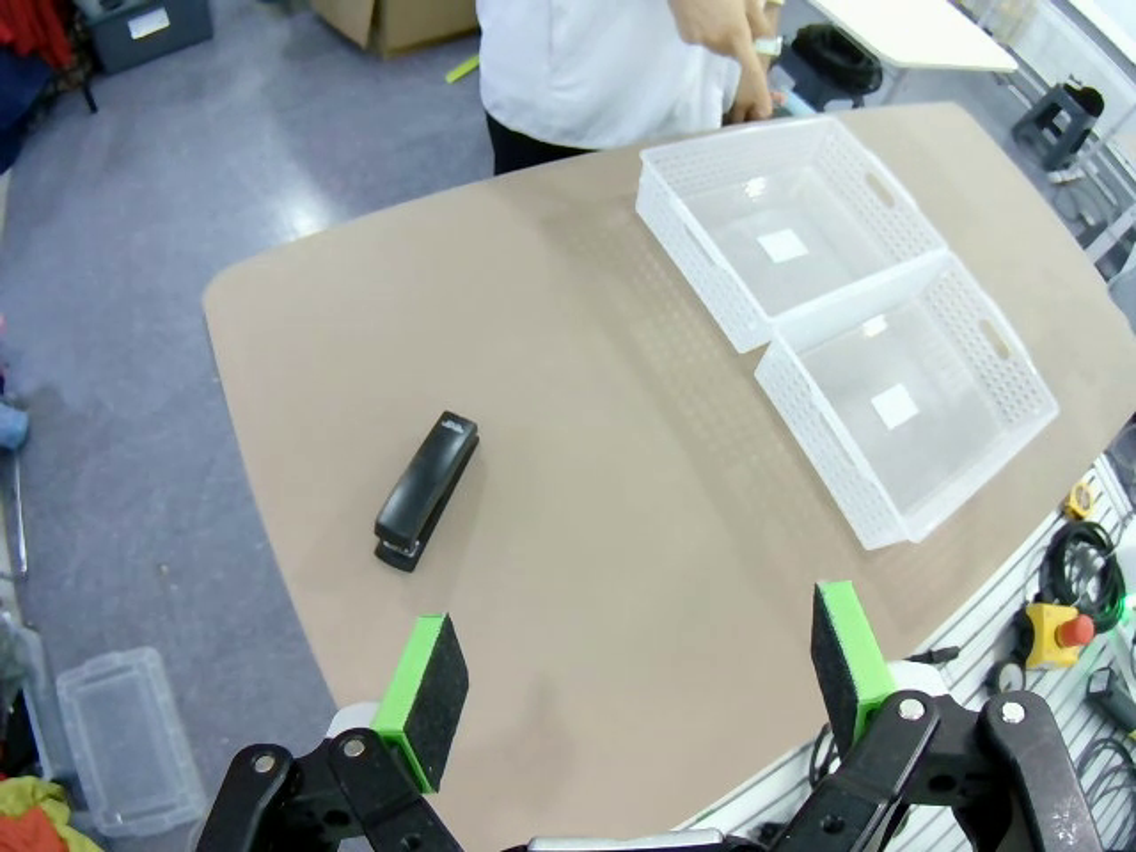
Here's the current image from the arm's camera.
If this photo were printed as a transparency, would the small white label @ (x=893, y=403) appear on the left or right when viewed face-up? right
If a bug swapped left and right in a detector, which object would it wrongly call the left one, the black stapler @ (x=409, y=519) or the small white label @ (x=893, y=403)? the small white label
